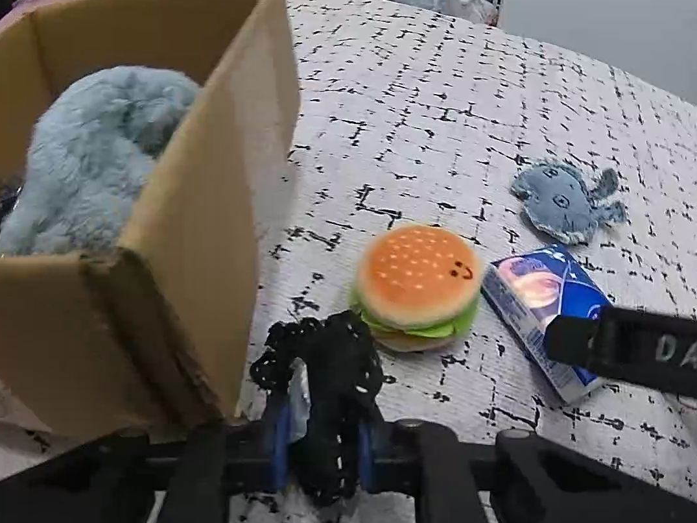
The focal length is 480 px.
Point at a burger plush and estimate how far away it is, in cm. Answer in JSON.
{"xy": [417, 287], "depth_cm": 17.5}
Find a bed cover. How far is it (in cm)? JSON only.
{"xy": [424, 111], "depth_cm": 32.8}
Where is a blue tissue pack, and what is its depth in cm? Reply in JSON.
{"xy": [543, 284], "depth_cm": 19.6}
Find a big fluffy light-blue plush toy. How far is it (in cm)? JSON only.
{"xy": [96, 144], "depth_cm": 13.9}
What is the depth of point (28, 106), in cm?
21.9
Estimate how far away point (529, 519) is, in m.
0.069
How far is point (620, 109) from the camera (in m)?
0.380
